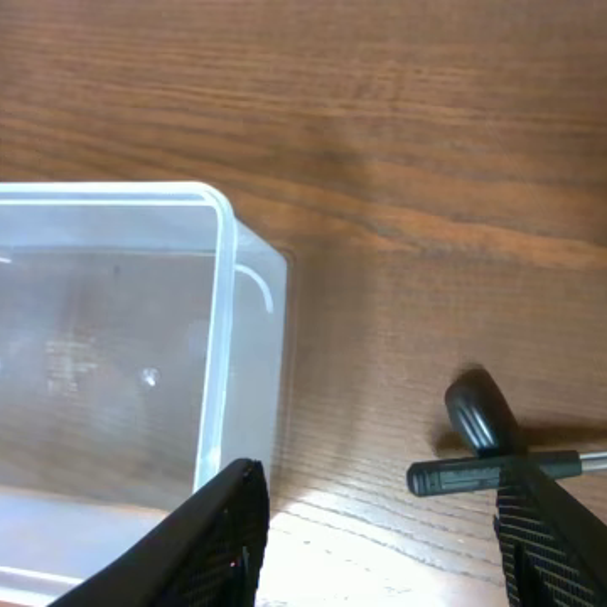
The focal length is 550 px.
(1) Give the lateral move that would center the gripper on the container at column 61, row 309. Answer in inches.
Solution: left 8.2 inches
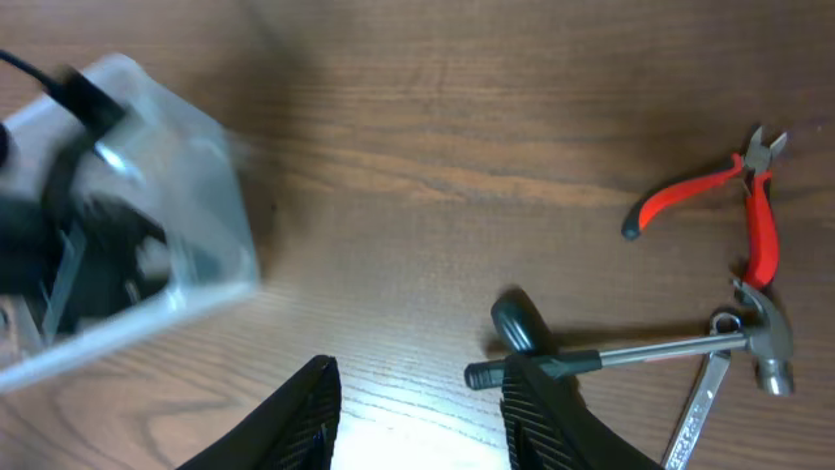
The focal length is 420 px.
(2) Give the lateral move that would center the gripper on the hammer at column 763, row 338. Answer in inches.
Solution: right 7.7 inches
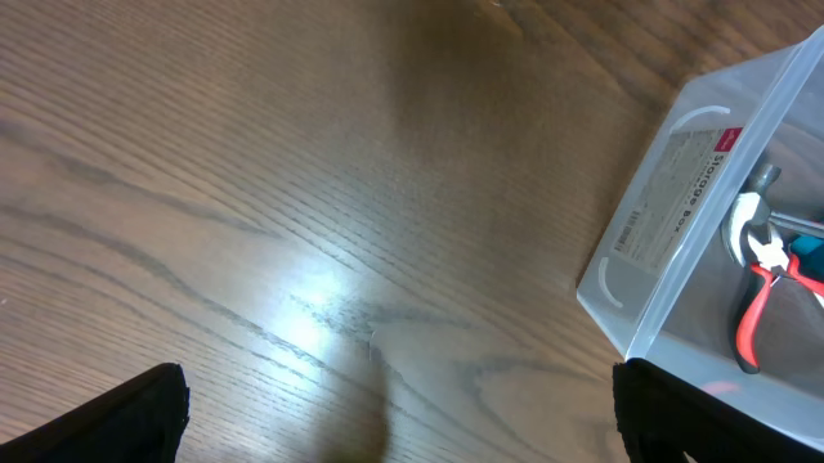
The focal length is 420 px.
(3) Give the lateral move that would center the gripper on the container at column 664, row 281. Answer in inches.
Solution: right 4.5 inches
